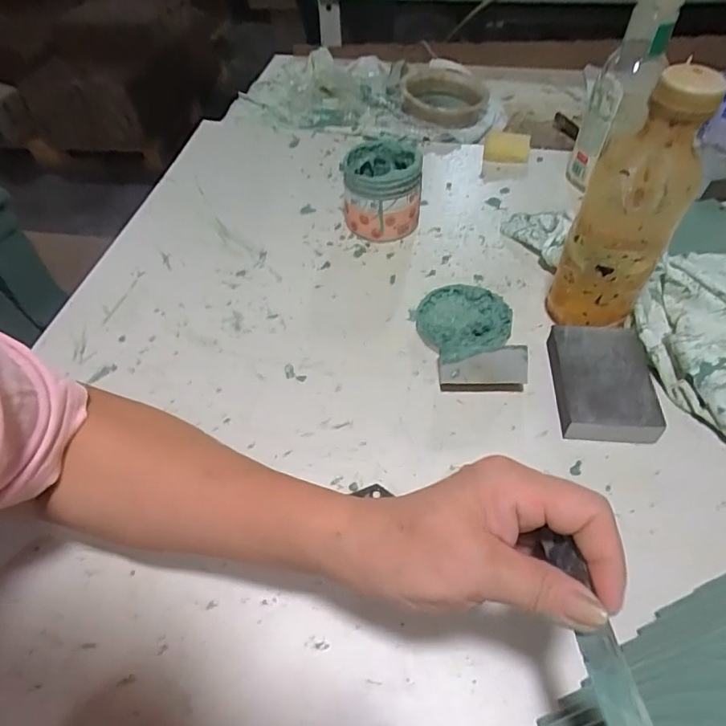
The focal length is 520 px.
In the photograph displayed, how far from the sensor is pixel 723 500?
14.24 inches

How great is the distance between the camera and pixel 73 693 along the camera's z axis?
301 mm

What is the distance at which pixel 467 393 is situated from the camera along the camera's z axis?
0.429 metres

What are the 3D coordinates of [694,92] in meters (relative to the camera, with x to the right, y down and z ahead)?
(0.202, -0.165, 0.314)

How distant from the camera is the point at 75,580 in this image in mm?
339

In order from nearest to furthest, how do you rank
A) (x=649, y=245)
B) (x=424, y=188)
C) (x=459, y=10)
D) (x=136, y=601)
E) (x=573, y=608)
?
(x=573, y=608), (x=136, y=601), (x=649, y=245), (x=424, y=188), (x=459, y=10)

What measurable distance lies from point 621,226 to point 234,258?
14.55 inches

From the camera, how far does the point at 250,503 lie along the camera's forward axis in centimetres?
26.3

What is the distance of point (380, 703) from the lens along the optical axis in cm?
29.4

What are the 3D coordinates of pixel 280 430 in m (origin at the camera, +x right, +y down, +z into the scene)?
(-0.066, 0.054, 0.413)

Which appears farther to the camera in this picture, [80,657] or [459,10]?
[459,10]

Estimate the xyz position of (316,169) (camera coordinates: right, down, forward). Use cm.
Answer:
(-5.8, -24.0, 64.0)

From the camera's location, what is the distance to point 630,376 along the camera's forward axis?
406mm

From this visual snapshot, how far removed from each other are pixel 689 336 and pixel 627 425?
94 millimetres

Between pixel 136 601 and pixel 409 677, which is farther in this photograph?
pixel 136 601

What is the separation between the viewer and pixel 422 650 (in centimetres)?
30.9

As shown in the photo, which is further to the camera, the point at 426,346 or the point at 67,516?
the point at 426,346

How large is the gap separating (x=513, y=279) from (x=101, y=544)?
0.421 m

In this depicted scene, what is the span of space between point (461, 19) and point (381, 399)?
101.1 cm

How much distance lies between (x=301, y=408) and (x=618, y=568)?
0.876ft

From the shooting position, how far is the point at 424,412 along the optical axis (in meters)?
0.419

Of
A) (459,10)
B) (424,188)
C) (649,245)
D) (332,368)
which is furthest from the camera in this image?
(459,10)

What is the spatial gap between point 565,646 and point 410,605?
0.454 feet
